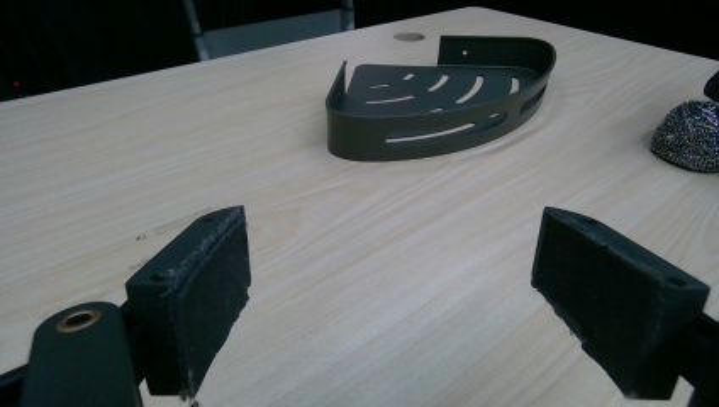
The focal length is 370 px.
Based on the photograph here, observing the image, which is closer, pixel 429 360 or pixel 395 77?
pixel 429 360

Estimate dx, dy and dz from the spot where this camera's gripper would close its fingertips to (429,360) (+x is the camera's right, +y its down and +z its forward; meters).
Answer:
(0.024, 0.068, 0.064)

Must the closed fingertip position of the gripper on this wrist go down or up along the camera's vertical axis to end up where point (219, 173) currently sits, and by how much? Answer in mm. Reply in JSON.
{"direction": "up", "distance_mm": 32}

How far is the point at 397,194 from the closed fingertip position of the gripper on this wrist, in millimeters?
163

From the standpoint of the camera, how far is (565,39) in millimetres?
543

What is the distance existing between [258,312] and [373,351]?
0.066 meters

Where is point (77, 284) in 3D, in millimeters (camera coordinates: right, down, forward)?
(-167, 47, 215)

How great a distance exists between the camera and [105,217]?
25.9 cm

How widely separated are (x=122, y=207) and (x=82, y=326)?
9.56 inches

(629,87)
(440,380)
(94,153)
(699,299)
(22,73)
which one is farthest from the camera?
(22,73)

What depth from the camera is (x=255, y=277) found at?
8.57 inches

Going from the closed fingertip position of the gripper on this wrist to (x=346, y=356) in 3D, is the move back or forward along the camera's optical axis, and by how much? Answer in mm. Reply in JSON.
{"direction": "forward", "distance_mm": 66}

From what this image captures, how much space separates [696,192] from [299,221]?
0.957 ft

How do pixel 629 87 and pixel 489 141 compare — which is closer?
pixel 489 141

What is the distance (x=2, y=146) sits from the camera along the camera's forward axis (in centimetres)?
33.3

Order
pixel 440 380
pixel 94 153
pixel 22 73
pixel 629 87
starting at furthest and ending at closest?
pixel 22 73 → pixel 629 87 → pixel 94 153 → pixel 440 380

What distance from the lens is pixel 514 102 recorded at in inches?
12.73

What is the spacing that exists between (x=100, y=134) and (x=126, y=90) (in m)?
0.105

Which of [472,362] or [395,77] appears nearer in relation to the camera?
[472,362]

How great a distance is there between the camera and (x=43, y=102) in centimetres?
40.3

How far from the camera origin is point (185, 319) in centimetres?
6.6

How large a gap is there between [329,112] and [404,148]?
0.068 metres

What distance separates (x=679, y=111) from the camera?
29.2cm

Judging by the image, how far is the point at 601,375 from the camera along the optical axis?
17.0 cm

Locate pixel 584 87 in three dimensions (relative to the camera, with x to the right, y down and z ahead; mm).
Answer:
(255, -133, 415)

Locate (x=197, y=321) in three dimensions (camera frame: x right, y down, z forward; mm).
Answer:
(-31, 23, 70)

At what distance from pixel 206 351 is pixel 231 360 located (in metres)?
0.119
